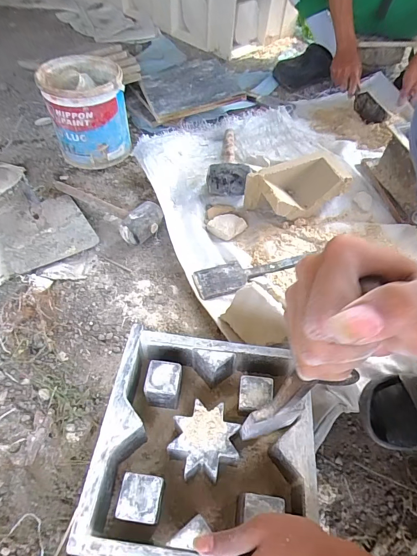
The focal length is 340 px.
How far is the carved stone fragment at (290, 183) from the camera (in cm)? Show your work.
Edges: (243, 204), (351, 176)
True size across the view ≈ 24.6 cm
Size in the image = √((351 - 243)² + (204 - 176)²) = 112 px
Depth = focal length × true size / size in the image = 340 × 24.6 / 112 = 74.7 cm
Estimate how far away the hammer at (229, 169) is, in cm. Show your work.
Edges: (232, 130), (211, 195)
True size across the view ≈ 17.0 cm
Size in the image = √((232 - 211)² + (195 - 130)²) = 68 px
Depth = focal length × true size / size in the image = 340 × 17.0 / 68 = 85.0 cm
